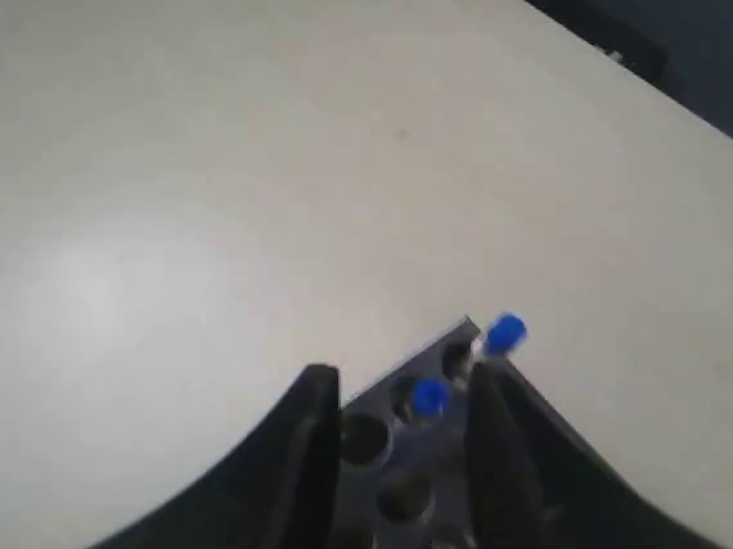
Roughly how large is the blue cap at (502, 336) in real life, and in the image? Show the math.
Actual size: about 1.8 cm
Edges: (488, 354), (518, 319)
Size in pixels = sqrt((518 - 488)^2 + (354 - 319)^2) = 46 px
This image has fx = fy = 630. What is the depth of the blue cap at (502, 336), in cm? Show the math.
Distance = focal length * actual size / size in pixels = 630 * 1.8 / 46 = 24.7 cm
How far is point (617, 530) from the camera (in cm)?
6.8
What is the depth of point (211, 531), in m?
0.066
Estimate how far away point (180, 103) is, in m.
0.473
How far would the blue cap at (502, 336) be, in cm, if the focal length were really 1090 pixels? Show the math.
Distance = focal length * actual size / size in pixels = 1090 * 1.8 / 46 = 42.7 cm
